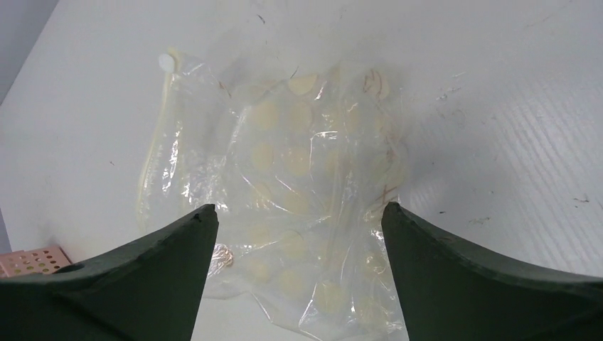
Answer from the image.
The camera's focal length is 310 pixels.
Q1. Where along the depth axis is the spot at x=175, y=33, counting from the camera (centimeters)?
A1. 36.5 centimetres

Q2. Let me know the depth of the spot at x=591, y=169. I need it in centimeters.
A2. 18.4 centimetres

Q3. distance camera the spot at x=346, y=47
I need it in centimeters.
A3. 25.9 centimetres

